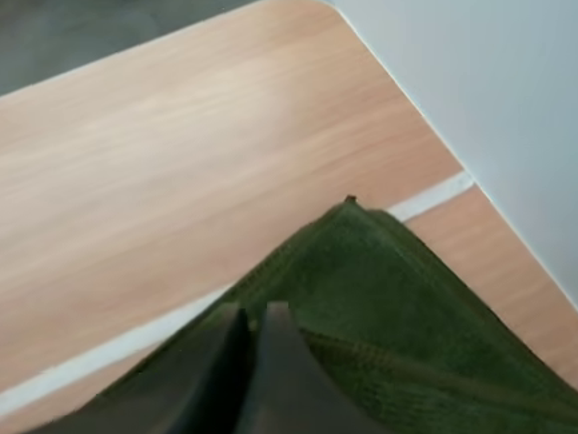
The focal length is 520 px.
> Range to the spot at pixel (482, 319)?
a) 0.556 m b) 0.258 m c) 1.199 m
b
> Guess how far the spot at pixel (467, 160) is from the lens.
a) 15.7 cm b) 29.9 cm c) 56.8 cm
b
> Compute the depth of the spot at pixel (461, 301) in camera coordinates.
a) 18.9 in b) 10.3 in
b
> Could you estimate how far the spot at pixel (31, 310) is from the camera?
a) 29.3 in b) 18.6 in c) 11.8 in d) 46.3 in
c
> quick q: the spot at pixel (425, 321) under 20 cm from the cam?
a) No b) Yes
a
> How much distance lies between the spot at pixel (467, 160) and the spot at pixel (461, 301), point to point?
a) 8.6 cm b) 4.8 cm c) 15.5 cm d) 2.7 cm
a
